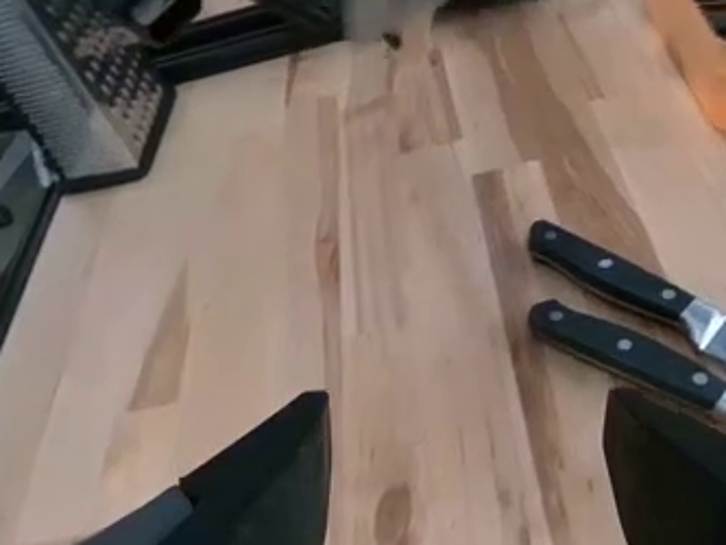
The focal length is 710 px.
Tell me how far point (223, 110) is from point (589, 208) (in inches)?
13.00

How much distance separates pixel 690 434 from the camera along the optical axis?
85mm

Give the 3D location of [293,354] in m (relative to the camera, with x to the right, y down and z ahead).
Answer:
(-0.038, 0.045, 0.395)

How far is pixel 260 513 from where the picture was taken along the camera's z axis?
0.070m

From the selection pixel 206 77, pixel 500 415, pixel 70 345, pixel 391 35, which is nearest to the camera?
pixel 391 35

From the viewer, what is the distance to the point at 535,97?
49.3 cm

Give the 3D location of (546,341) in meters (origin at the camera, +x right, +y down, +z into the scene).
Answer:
(0.093, 0.035, 0.350)

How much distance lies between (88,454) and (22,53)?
0.914 feet

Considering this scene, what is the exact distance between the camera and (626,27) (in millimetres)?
519

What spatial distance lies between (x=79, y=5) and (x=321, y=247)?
26.2 cm

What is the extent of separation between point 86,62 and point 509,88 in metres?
0.303

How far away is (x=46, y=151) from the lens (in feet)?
1.813

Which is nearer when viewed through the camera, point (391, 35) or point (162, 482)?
point (391, 35)

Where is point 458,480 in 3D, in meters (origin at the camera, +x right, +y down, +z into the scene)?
(0.044, 0.094, 0.314)

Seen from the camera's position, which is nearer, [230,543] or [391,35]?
[230,543]

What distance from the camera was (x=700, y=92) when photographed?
42.5cm

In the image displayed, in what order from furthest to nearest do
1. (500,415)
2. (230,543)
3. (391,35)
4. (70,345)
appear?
(70,345) → (500,415) → (391,35) → (230,543)

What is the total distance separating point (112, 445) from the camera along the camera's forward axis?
0.386 metres

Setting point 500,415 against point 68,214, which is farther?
point 68,214

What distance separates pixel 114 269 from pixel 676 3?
1.333 feet

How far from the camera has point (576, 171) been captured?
430 millimetres

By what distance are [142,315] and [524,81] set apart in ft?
1.010

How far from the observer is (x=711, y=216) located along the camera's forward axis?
0.375m
